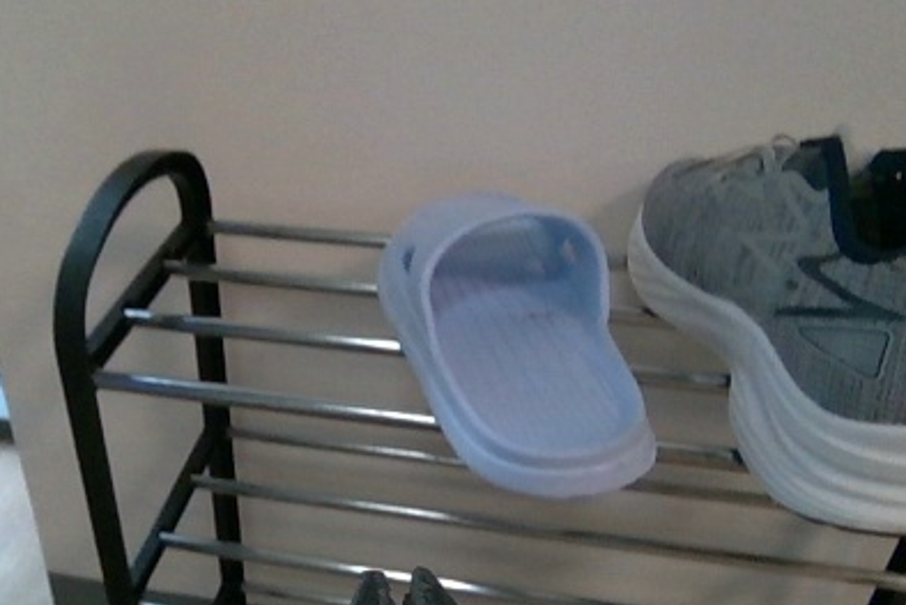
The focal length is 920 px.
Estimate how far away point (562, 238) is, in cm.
42.5
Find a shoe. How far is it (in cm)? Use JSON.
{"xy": [858, 300], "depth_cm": 31.0}
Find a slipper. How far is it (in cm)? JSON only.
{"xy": [495, 284], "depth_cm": 46.0}
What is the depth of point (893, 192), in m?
0.358
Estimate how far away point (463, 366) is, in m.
0.401
